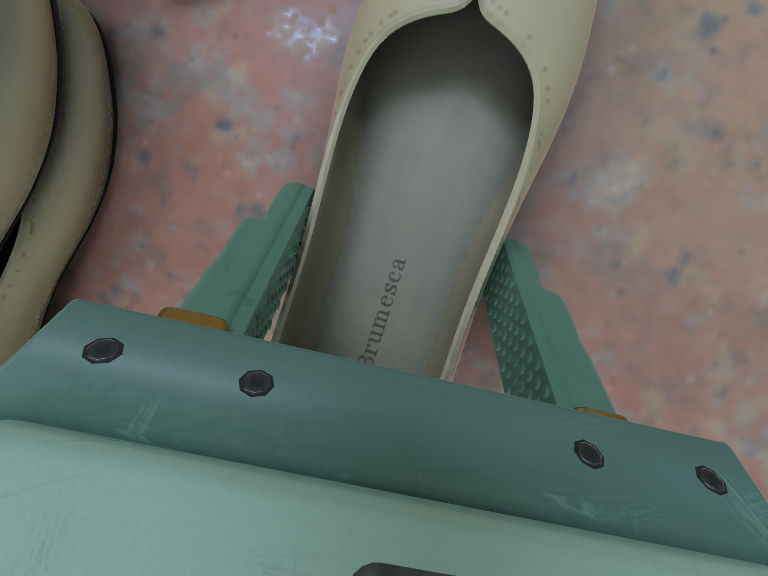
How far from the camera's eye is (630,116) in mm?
175

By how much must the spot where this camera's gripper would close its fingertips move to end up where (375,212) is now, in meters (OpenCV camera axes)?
(-0.010, -0.010, 0.010)

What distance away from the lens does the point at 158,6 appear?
193 millimetres

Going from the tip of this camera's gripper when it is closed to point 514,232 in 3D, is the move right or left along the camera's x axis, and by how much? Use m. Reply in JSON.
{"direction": "right", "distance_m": 0.050}

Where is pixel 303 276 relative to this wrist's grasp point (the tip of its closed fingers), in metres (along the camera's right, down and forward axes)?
(-0.034, 0.014, -0.006)

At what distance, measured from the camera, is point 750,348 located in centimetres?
17.8

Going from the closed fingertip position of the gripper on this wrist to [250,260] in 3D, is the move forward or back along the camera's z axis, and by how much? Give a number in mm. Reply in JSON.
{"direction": "back", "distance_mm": 50}

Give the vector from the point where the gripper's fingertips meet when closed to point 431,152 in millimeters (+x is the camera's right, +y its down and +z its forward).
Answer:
(11, -33, 9)

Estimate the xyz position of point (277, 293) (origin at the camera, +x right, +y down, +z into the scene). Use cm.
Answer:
(-2.8, 0.1, 11.0)

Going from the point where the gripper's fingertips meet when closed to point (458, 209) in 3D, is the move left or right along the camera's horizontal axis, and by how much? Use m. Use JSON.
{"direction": "right", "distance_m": 0.021}

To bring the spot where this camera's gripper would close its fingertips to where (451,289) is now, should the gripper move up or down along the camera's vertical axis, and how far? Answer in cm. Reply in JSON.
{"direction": "down", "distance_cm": 1.9}

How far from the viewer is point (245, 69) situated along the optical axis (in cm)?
19.1

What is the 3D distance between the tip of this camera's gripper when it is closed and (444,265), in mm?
20

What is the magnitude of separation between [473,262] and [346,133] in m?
0.067

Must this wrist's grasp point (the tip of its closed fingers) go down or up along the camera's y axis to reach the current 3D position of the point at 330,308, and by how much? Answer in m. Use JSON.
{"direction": "down", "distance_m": 0.026}

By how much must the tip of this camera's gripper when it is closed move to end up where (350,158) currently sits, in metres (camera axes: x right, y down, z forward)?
(-0.019, -0.030, 0.008)

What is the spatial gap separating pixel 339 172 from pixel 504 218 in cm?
6.3

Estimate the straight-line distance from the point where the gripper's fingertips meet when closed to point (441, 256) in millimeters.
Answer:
18

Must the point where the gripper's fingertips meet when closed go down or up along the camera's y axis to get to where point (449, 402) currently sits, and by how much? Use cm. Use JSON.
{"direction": "down", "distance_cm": 3.6}

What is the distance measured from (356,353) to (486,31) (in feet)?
0.423
